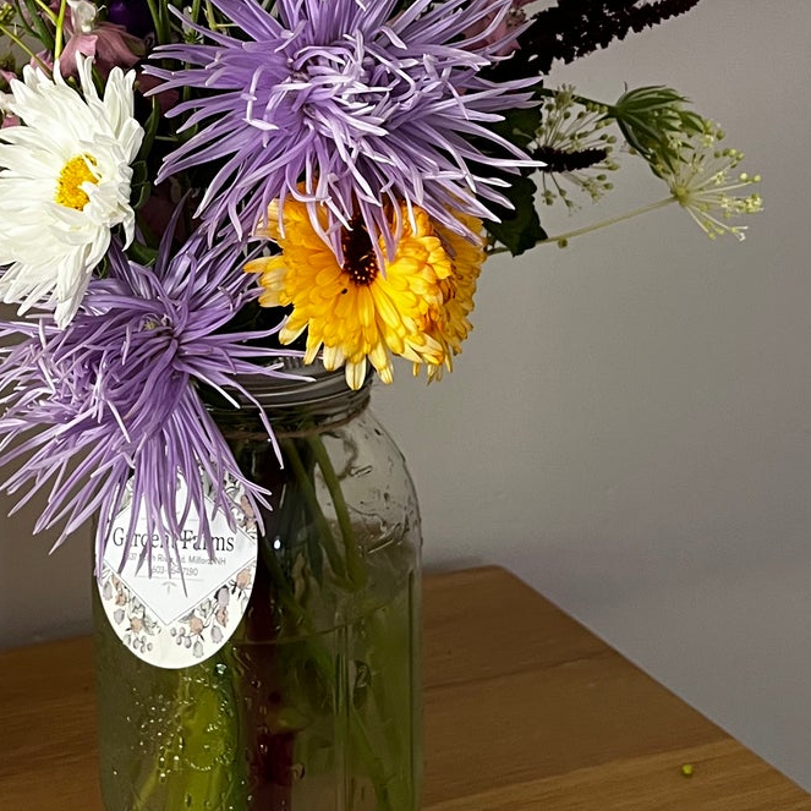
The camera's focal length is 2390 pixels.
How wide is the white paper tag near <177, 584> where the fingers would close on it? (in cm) roughly 5.0 cm
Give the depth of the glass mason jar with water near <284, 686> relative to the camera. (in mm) About 686 mm from the camera.
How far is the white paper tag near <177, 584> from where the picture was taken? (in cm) About 67.1 cm from the camera.
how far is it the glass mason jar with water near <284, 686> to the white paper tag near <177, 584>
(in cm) Around 4.7 cm.
